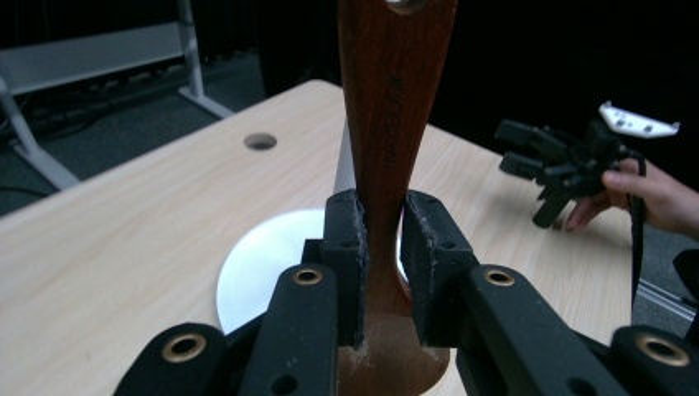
closer to camera: the point located at <388, 124> or the spot at <106, 144>?
The point located at <388, 124>.
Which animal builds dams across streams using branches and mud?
A beaver
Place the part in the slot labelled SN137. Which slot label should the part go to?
The part should go in the slot labelled SN137.
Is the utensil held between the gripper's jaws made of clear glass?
No, the utensil between the jaws looks like brown wood.
How far away from the viewer does the spot at <439, 329> sit?
8.1 cm.
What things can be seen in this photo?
A wooden utensil, black grippers, a white disc, a table and a hand
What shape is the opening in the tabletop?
The opening in the tabletop is round.
The spot at <79, 342> — depth?
29.3 cm.
